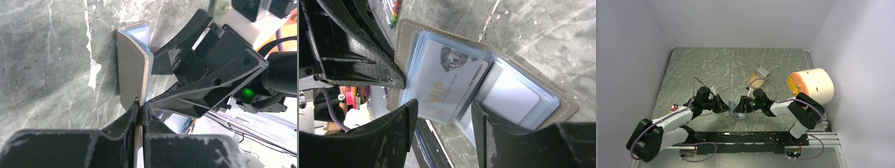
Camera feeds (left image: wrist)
distance from camera to point x=195, y=111 in cm? Answer in a sentence.
Answer: Looking through the camera, point x=195, y=111 is about 19.9 centimetres away.
The card holder located at x=130, y=70 — depth in cm? Answer in a sentence.
Answer: From where the picture was taken, the card holder located at x=130, y=70 is about 16.0 centimetres away.
Checking: how far is point x=11, y=91 from my camera right now in cm? Answer in a sentence.
Answer: Measured from the camera, point x=11, y=91 is 11.6 centimetres away.
i need the depth for point x=163, y=65
In cm, please. Answer in a sentence.
Answer: Measured from the camera, point x=163, y=65 is 21.6 centimetres away.
Which is further into the scene, point x=136, y=22 or point x=284, y=154? Answer in a sentence.
Answer: Comparing point x=136, y=22 with point x=284, y=154, the object at greater depth is point x=284, y=154.
Give an estimate of the distance between point x=136, y=22 and point x=195, y=111. In cm, please. Answer in a sentence.
Answer: Point x=136, y=22 and point x=195, y=111 are 14.3 centimetres apart.
closer one? point x=94, y=51 / point x=174, y=82
Answer in a sentence.
Answer: Comparing point x=94, y=51 with point x=174, y=82, the nearer to the camera is point x=94, y=51.
